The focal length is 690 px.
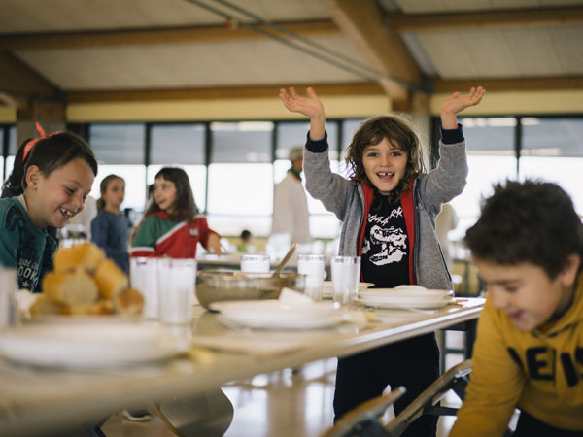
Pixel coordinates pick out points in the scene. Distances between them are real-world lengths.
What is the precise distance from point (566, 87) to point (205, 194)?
5.30 meters

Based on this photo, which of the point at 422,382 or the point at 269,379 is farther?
the point at 269,379

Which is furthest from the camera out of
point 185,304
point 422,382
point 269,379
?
point 269,379

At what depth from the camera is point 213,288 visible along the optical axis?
141 centimetres

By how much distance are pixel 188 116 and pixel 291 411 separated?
7.74 meters

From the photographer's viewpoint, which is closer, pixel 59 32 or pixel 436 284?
pixel 436 284

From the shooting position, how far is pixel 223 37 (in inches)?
351

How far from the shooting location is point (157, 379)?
76 cm

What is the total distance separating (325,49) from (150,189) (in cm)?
401

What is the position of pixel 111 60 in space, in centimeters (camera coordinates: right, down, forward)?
(-271, -237, 1035)

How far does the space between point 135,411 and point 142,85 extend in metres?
8.10

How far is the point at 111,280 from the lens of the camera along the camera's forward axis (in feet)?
3.43

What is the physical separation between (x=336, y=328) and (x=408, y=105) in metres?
8.52

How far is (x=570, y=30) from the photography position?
8.12m

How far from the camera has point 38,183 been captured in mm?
1801

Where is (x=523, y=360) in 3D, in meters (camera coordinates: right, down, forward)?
(0.43, 0.27, 1.29)

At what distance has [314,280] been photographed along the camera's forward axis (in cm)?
161

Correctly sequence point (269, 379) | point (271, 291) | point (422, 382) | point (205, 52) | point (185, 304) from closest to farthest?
point (185, 304) < point (271, 291) < point (422, 382) < point (269, 379) < point (205, 52)

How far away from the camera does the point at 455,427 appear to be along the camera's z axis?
4.43ft

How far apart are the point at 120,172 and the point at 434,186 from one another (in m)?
9.45

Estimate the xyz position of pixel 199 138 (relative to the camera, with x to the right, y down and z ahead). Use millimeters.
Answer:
(-1416, -1236, 10625)

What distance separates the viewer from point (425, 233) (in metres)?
2.07
